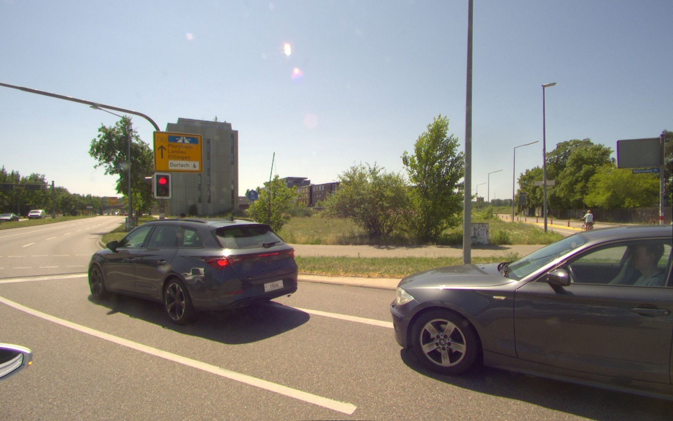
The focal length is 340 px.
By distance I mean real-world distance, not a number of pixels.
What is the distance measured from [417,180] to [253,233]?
1321cm

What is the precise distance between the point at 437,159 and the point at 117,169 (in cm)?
3051

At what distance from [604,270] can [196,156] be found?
13.5 meters

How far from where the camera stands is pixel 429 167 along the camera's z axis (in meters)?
17.8

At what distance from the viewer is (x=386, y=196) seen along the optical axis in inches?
654

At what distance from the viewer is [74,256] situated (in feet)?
44.1

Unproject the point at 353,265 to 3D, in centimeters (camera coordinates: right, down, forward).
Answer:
(44, 128, 935)

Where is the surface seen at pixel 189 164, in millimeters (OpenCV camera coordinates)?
(-5871, -1994, 13713)

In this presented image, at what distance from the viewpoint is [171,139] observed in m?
13.4

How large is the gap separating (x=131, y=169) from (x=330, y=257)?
1030 inches

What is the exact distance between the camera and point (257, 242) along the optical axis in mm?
5063

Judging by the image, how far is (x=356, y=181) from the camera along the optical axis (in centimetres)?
1661

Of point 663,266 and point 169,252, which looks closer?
point 663,266

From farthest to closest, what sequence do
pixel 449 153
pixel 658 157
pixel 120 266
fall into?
pixel 449 153 → pixel 658 157 → pixel 120 266

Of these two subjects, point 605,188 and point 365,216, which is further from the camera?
point 605,188

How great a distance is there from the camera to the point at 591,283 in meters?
3.99

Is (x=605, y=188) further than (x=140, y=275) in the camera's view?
Yes

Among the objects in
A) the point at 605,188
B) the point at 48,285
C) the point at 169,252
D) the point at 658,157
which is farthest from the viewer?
the point at 605,188

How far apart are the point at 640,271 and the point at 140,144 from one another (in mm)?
37475

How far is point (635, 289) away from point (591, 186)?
63.0 meters

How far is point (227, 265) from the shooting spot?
4.50 meters

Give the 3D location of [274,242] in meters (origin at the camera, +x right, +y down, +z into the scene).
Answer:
(-0.94, 0.38, 5.19)

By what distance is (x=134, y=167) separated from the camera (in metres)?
32.4
